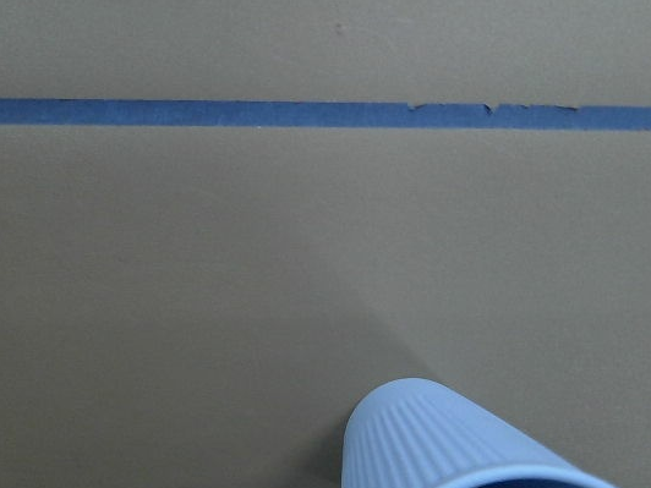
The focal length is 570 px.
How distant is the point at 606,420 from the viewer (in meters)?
0.245

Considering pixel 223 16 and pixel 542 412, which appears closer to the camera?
pixel 223 16

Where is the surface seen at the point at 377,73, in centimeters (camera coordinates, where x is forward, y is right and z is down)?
(22.8, 2.1, -6.7)

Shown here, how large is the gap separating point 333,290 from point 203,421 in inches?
2.99

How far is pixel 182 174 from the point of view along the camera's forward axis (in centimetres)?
22.4

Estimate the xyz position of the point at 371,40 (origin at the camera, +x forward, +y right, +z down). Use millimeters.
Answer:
(227, 18, -80)

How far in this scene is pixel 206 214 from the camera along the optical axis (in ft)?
0.742

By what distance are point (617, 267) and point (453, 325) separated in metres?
0.073

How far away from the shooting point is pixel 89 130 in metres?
0.220

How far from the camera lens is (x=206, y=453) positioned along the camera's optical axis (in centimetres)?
23.3

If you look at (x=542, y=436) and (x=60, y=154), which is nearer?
(x=60, y=154)

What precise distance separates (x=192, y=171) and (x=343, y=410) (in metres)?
0.115

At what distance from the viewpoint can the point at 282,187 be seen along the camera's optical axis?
0.748 feet

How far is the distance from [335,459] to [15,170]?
0.174m

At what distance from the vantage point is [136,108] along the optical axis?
0.726 feet

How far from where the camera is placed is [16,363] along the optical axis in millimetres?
224

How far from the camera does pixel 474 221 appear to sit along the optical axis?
0.770 ft

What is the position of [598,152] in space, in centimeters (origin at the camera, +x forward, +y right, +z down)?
(23.7, 11.2, -3.8)

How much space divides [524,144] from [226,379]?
154 millimetres

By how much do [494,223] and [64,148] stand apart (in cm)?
17.4
